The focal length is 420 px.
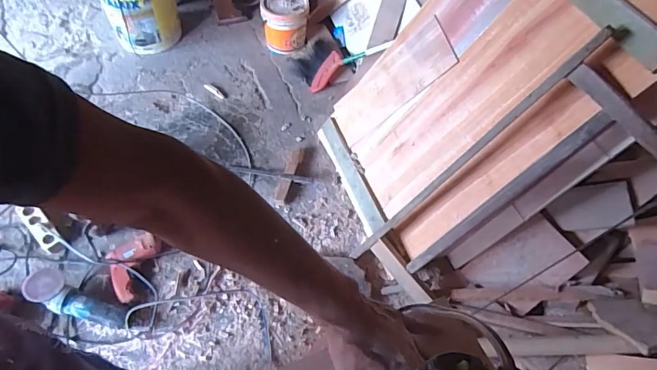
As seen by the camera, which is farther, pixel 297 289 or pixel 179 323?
pixel 179 323

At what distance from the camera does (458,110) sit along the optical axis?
118.6 cm

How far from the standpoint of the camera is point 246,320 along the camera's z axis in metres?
1.22

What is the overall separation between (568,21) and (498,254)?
65.7 cm

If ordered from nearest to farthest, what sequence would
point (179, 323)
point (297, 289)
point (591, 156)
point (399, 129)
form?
1. point (297, 289)
2. point (591, 156)
3. point (179, 323)
4. point (399, 129)

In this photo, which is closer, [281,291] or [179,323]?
[281,291]

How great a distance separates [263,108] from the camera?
1.68 metres

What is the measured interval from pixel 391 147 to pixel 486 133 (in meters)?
0.34

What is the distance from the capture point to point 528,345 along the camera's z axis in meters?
1.13

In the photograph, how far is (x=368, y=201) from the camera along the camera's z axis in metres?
1.35

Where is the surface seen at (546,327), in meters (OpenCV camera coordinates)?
(0.601, 0.393, 1.179)

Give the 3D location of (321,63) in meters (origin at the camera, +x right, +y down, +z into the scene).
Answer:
(-0.031, -0.516, 1.806)

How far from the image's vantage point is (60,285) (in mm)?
1136

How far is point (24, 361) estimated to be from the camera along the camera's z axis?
552mm

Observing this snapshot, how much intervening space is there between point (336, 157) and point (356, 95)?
227mm

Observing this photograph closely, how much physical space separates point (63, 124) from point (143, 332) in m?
1.07

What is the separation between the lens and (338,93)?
5.731 feet

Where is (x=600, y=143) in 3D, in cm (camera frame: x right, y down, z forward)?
(65.9, -10.2, 103.7)

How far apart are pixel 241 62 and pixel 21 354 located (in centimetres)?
144.0

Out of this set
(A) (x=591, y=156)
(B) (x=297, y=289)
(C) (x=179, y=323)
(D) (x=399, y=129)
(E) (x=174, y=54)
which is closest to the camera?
(B) (x=297, y=289)

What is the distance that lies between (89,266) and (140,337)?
27.3 centimetres

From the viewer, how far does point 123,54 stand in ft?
5.85

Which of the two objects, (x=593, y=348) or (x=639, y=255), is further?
(x=639, y=255)
